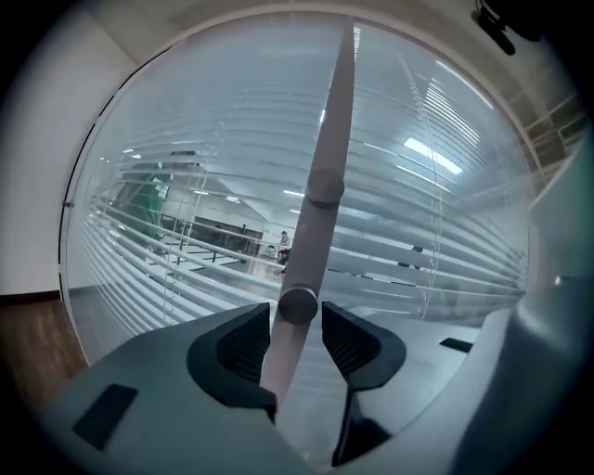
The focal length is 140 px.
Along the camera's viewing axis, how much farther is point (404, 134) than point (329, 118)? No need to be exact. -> The camera's distance to point (404, 134) is greater than its distance to point (329, 118) by 3 centimeters.
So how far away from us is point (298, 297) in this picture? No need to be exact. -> From the look of it, point (298, 297) is 10 centimeters from the camera.
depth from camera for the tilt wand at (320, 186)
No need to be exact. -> Measured from the camera, the tilt wand at (320, 186) is 10 centimeters away.
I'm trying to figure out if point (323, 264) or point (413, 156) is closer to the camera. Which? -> Measured from the camera, the closer of point (323, 264) and point (413, 156) is point (323, 264).
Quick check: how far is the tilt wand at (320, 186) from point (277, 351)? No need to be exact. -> The Euclidean distance from the tilt wand at (320, 186) to point (277, 351) measures 15 centimeters.
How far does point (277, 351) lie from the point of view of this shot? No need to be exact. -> Seen from the camera, point (277, 351) lies at a depth of 11 centimeters.
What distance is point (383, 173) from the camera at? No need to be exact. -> The z-distance from the camera to point (383, 173) is 16 centimeters.
